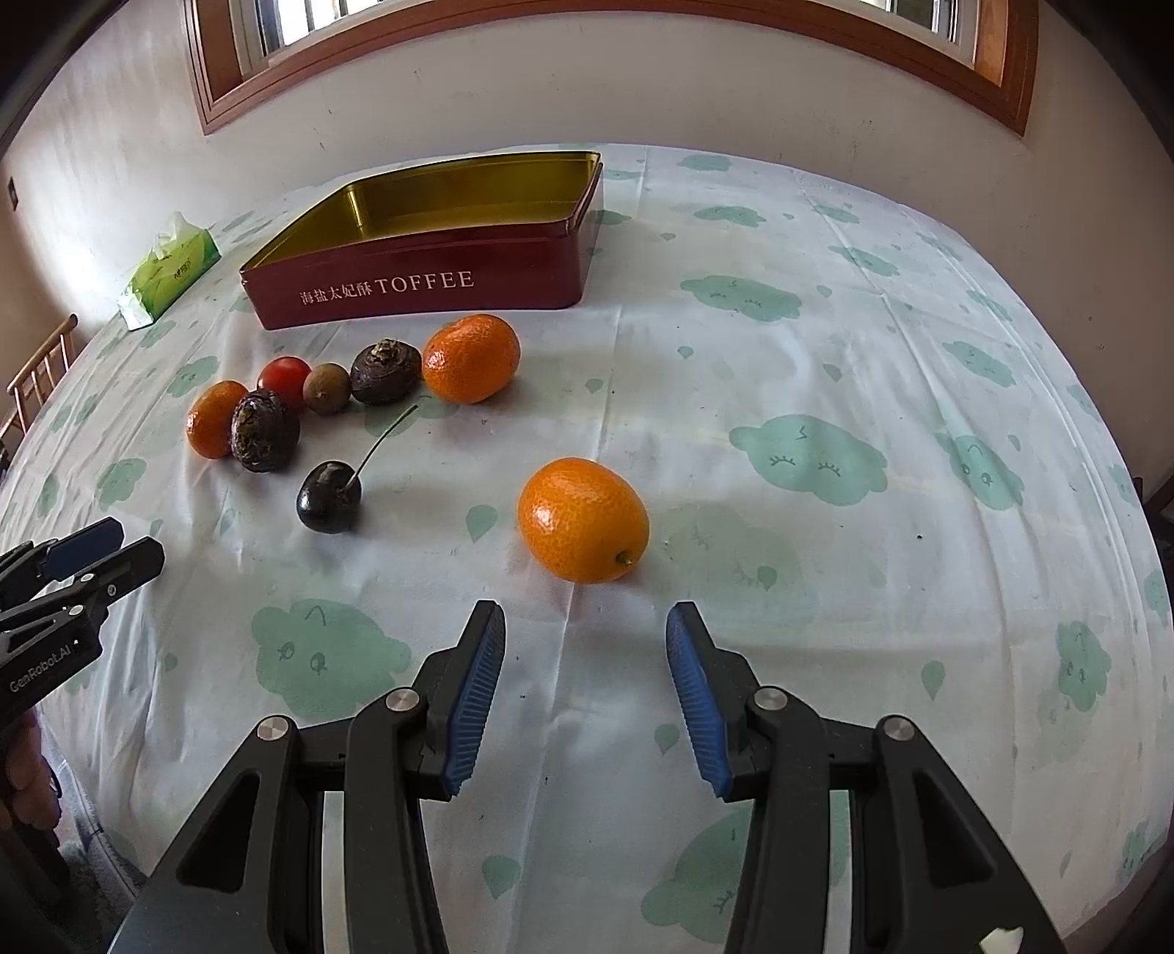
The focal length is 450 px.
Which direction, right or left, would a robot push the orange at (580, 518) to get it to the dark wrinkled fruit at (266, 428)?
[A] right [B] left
[B] left

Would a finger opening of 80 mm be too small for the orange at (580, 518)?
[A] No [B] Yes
[A] No

